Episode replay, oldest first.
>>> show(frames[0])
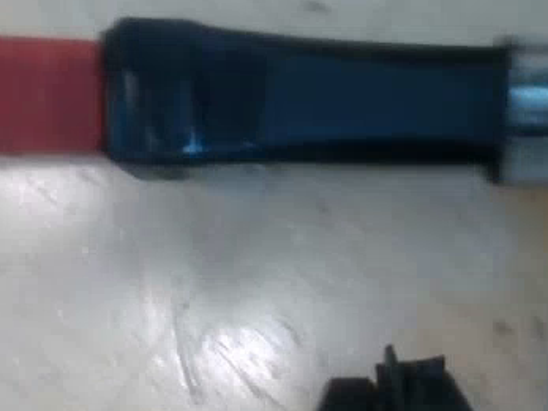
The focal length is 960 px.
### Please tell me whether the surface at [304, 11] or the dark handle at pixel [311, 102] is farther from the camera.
the surface at [304, 11]

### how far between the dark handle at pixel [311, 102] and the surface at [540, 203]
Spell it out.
five centimetres

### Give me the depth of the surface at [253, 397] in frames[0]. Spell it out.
nineteen centimetres

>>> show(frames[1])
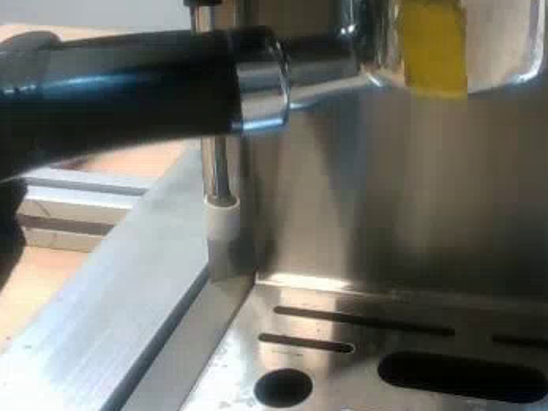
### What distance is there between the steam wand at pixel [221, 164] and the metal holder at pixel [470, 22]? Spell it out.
thirteen centimetres

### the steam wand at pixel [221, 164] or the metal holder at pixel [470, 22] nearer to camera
the metal holder

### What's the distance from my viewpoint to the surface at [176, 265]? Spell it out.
thirty-nine centimetres

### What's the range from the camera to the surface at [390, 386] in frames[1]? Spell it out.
thirty-one centimetres

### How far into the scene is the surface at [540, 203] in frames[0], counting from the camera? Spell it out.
eighteen centimetres

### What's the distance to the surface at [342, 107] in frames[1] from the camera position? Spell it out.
thirty-two centimetres

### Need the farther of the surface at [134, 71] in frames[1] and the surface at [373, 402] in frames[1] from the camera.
the surface at [373, 402] in frames[1]

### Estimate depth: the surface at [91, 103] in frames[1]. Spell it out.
twenty-three centimetres

